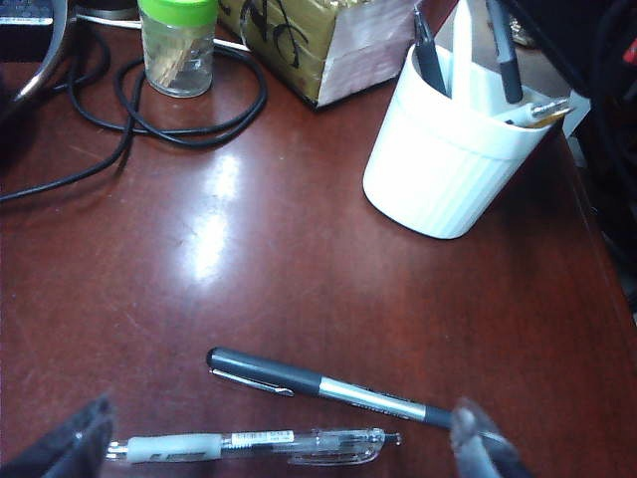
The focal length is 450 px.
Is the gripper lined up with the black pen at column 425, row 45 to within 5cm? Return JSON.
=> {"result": false}
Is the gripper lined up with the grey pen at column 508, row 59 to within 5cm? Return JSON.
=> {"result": false}
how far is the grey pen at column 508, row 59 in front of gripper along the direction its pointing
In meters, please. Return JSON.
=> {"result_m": 0.189}
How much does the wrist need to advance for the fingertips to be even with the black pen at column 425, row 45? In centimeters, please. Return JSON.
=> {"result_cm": 20.3}
